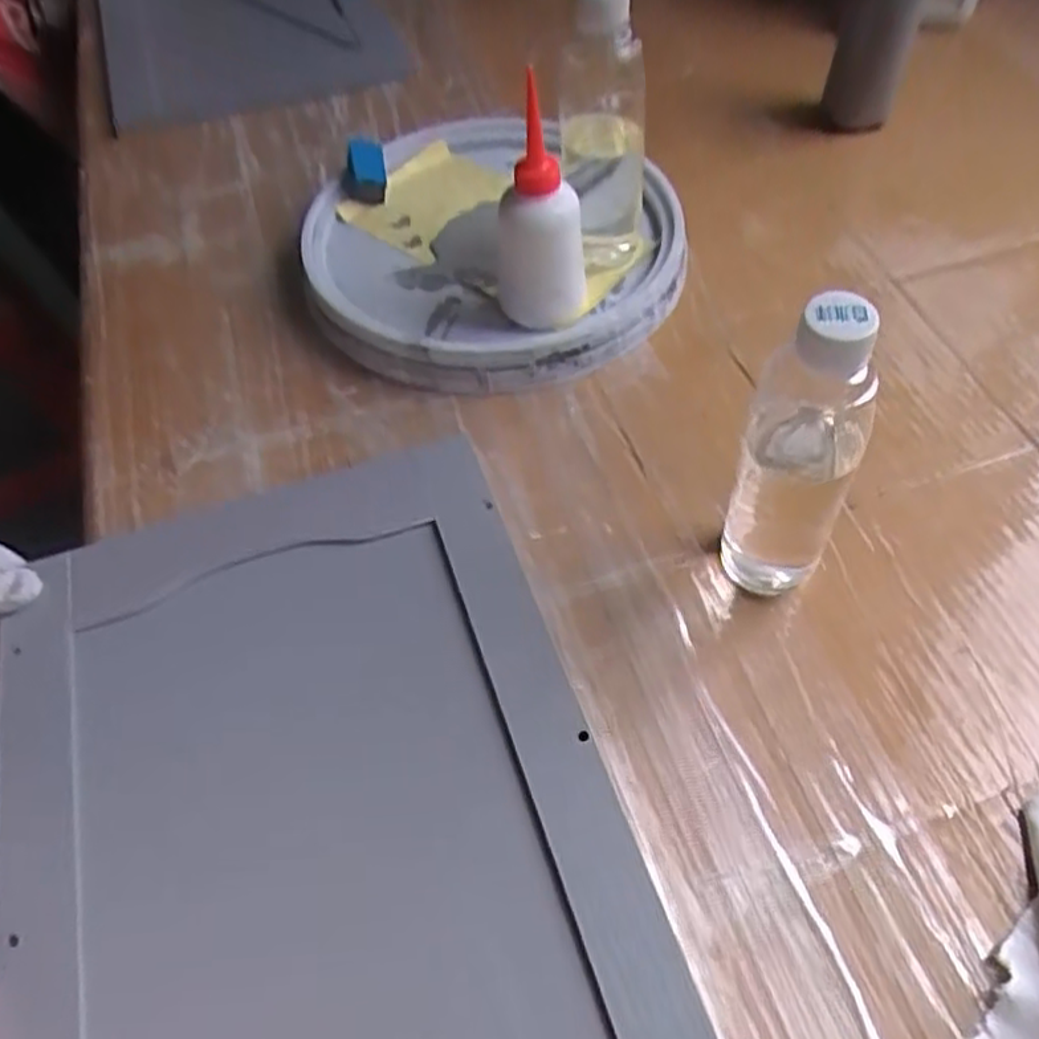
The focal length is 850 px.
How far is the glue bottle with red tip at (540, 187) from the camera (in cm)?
54.7
